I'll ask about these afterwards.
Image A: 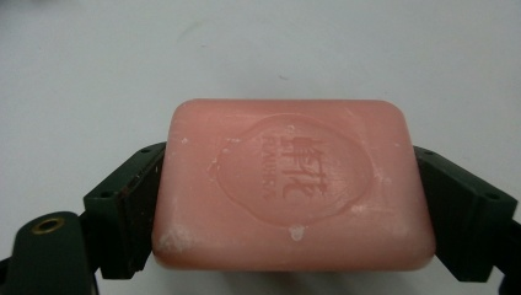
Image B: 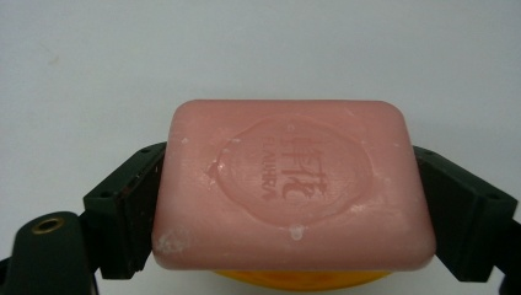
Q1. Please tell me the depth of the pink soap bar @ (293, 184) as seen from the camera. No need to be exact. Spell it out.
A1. seventy-three millimetres

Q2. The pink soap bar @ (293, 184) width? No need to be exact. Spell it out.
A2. forty-nine millimetres

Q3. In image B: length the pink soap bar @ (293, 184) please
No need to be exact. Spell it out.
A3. seventy-four millimetres

